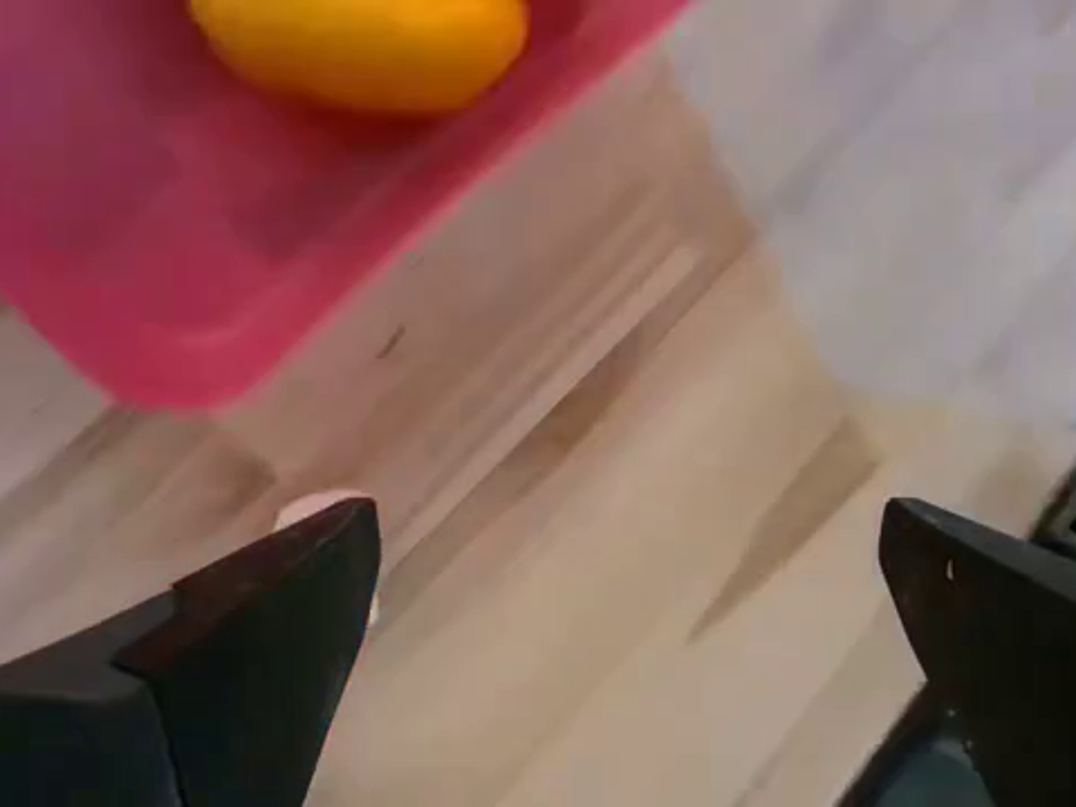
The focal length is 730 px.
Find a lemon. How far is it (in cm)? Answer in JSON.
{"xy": [400, 57], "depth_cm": 16.3}
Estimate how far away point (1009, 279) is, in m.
0.328
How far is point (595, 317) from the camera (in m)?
0.241
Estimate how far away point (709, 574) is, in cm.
27.4
